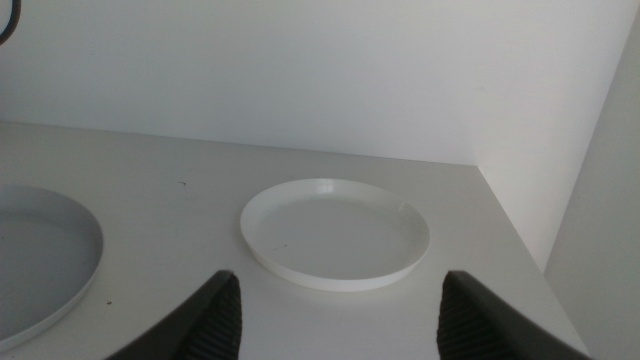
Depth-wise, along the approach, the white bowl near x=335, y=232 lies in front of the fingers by 314 mm.
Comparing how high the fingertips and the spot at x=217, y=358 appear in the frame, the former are higher.
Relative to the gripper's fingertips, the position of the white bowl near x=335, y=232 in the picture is higher.
